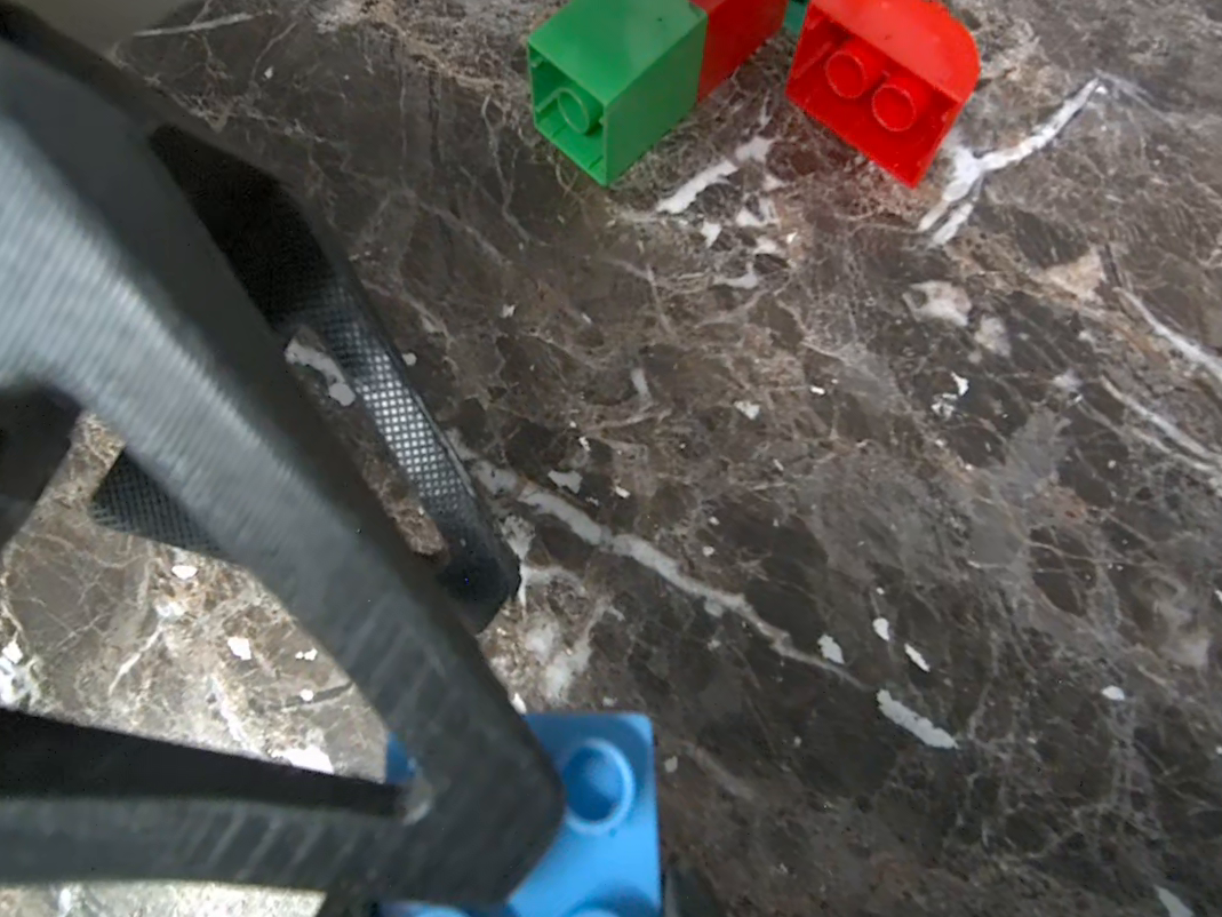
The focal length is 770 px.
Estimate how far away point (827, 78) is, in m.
0.21
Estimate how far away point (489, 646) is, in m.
0.19
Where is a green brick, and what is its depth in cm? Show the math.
Position in the image: (612, 53)
Edge pixels: (563, 9), (673, 126)
Size in the image = √((673 − 563)² + (126 − 9)²) = 161 px
Actual size ≈ 4.3 cm
Distance = focal length × actual size / size in the image = 770 × 4.3 / 161 = 20.6 cm
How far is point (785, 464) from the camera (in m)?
0.20
